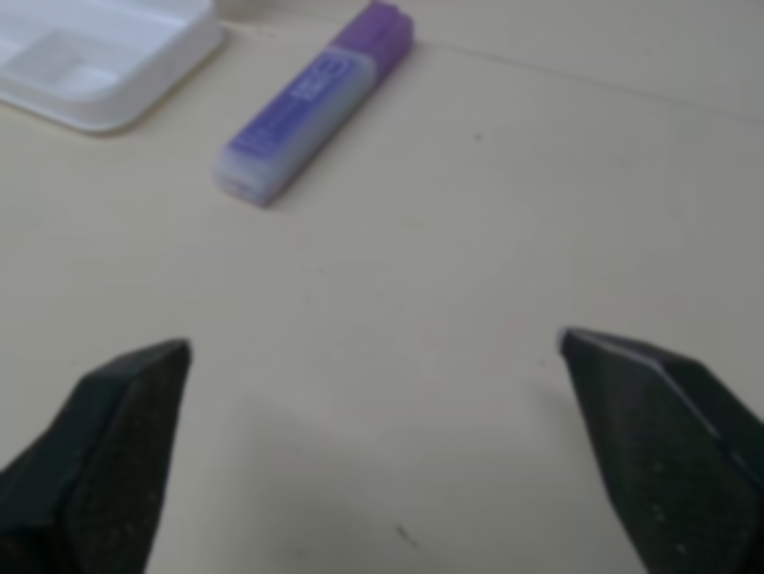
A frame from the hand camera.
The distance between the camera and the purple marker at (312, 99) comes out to 20.5 cm.
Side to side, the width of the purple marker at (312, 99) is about 2.6 cm.
